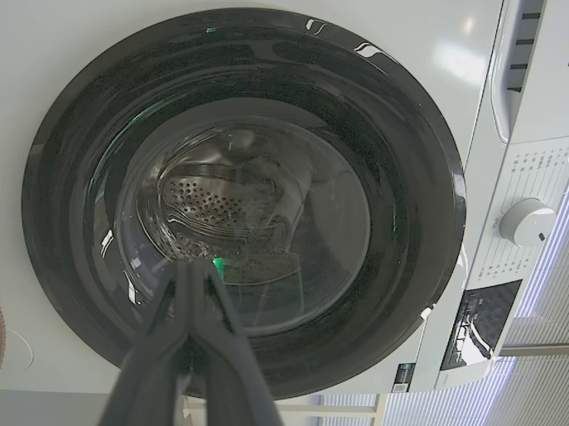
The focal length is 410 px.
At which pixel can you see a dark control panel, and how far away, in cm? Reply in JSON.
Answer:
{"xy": [479, 323], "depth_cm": 59.0}

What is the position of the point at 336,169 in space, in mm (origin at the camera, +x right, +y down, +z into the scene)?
(54, -45, 456)

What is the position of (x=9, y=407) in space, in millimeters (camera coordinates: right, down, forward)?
(-507, 368, 687)

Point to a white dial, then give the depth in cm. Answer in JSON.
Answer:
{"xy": [528, 222], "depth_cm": 49.3}

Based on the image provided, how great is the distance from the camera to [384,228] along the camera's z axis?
472mm

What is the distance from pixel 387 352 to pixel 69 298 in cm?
37.6

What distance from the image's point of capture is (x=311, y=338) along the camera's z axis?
0.519 m

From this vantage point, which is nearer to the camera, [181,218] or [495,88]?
[495,88]

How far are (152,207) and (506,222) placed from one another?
0.396 meters

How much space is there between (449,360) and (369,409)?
57.85 inches

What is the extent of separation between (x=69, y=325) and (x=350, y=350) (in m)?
0.337

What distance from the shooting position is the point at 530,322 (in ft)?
6.367

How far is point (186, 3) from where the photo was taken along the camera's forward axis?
1.100 ft

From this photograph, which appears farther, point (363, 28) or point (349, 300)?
point (349, 300)

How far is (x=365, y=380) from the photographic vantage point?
606 millimetres

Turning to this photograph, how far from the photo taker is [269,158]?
474mm

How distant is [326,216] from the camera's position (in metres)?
0.496

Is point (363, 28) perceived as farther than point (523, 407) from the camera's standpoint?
No

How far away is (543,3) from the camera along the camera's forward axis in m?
0.383
